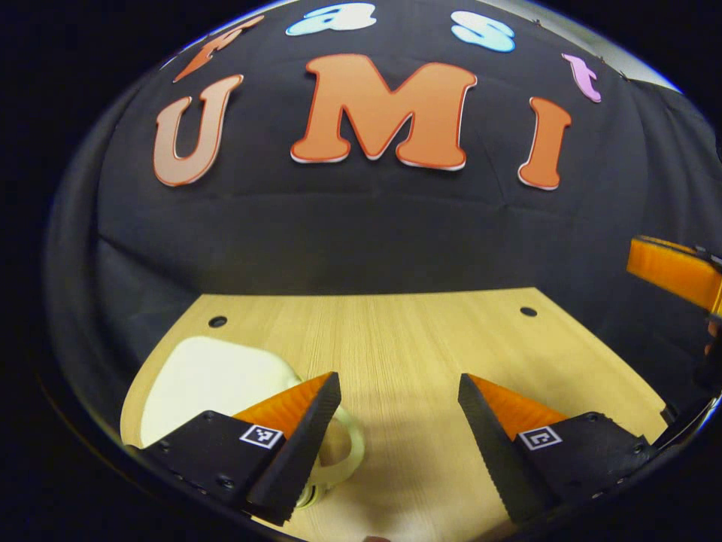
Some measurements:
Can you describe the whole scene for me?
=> A wide-angle view looks over a light wooden surface, with black and orange gripper fingers reaching in from the bottom. A pale, rounded item with a curved handle lies on the left, partly hidden by a finger. Behind it hangs dark fabric decorated with colorful letters.
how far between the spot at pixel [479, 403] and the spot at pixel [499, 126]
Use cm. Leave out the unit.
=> 61.6
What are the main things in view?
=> Table, pale object with a handle, black cloth, letters, gripper fingers
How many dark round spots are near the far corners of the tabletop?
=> Two
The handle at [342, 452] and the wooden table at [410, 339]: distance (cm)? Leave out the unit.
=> 32.1
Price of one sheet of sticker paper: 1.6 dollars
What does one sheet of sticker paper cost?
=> One sheet of sticker paper costs 1.6 dollars.
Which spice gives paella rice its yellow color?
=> Saffron
